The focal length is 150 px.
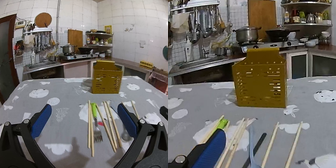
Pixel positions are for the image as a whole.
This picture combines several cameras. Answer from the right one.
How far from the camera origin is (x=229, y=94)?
549 mm

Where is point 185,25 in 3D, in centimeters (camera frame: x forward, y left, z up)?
(141.1, 77.1, 63.7)

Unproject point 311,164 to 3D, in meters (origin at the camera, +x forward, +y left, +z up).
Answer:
(0.211, -0.097, -0.143)

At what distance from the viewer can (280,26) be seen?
6.719 ft

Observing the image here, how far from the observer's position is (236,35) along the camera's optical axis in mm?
1537

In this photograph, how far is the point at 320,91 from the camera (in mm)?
473

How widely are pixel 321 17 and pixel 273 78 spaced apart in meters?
1.907

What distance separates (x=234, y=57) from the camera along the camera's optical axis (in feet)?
4.511

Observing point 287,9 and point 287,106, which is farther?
point 287,9

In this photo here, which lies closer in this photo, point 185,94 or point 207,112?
point 207,112

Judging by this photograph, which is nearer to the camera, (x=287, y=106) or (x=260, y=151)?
(x=260, y=151)

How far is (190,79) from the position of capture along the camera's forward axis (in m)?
1.264

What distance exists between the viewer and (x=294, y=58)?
1.596m

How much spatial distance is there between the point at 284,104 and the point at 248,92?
4.37 inches

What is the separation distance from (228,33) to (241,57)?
616 mm

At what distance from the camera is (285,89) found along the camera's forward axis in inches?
15.74

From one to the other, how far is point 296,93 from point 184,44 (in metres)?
1.557

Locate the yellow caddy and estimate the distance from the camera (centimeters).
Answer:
[260,85], 41.6 centimeters
